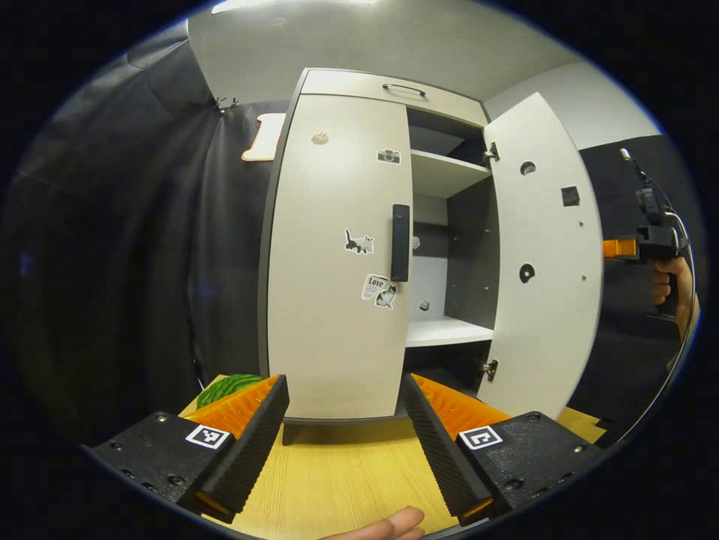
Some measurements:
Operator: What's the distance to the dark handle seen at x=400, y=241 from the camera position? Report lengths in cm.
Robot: Somewhere near 37.1 centimetres.
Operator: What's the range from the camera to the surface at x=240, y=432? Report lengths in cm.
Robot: Close to 6.8 centimetres.
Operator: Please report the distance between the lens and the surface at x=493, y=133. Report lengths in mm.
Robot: 426 millimetres or so.
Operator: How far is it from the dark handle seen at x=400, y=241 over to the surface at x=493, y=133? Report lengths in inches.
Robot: Straight line: 16.7 inches.
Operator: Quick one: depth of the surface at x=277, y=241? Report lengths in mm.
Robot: It's about 366 millimetres away.
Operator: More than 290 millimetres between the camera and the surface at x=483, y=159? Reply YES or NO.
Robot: YES.
